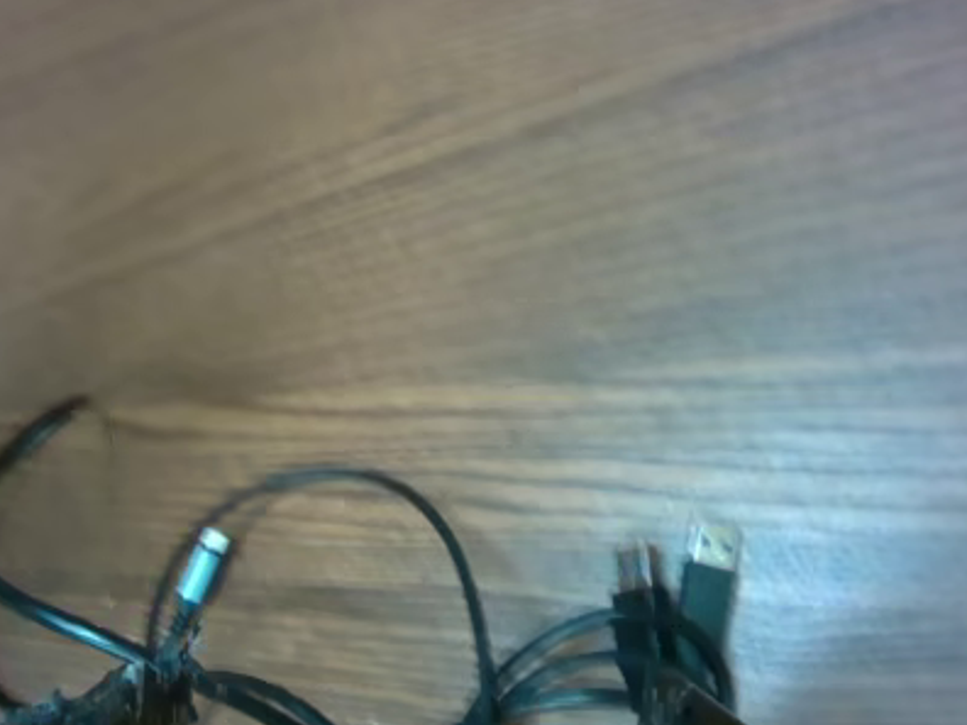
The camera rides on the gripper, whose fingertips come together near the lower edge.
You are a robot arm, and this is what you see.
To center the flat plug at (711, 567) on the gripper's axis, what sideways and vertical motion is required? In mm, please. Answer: Right by 85 mm and down by 64 mm.
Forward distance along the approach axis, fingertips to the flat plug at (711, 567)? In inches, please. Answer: Approx. 5 in.
